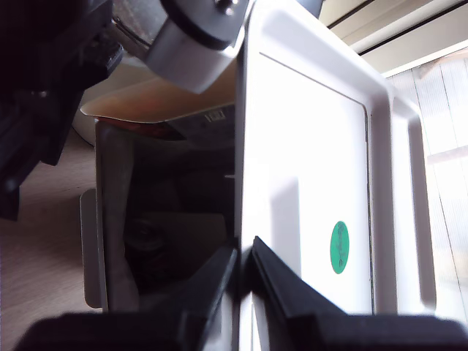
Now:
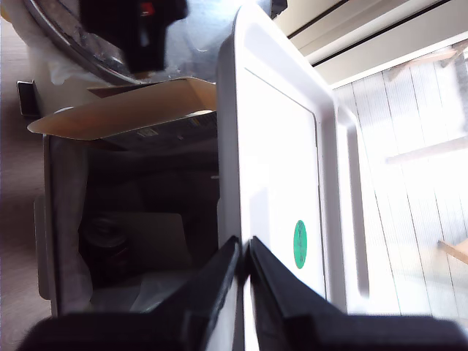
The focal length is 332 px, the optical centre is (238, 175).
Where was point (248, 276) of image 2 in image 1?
moved
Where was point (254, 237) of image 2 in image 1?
moved
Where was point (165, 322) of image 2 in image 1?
on the gripper
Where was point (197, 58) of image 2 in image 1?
hidden
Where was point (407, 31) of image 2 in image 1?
[467, 17]
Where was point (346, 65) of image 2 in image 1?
[395, 57]
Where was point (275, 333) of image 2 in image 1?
on the gripper
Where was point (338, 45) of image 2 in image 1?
[386, 35]
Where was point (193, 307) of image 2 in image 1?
on the gripper
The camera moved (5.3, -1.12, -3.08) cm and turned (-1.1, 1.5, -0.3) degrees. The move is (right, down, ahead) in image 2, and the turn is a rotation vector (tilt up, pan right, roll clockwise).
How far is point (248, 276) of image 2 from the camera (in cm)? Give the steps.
Match in image 1: it moved, so can't triangulate
Depth by eye ~ 12.1 cm
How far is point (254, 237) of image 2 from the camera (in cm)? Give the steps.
Match in image 1: it moved, so can't triangulate
Depth by eye ~ 12.6 cm
